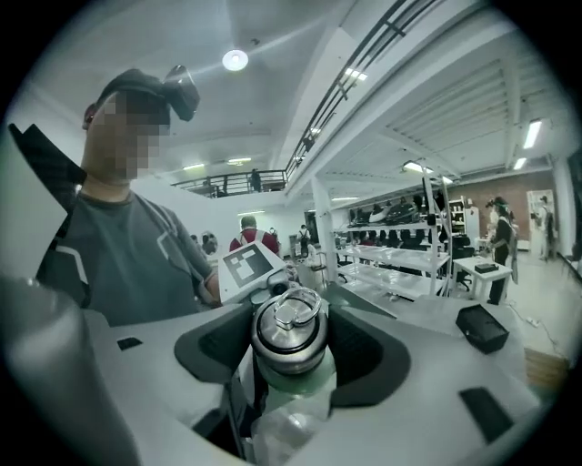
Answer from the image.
1. Roughly how far is point 277,116 from point 256,183 in the actual scene?
2.78 m
2. Which is nearest the camera out of point 277,116 and point 328,269?
Point 328,269
3. Tell me which of point 346,135 and point 255,197 sits nearer to the lens.
Point 346,135
4. What's the z-distance of point 258,143 from the camera?
5.17 m
5. How far does point 256,183 lie from the point of view of this shot?
5.63 m
6. At what distance from the camera does point 212,163 appear?
5.80 m
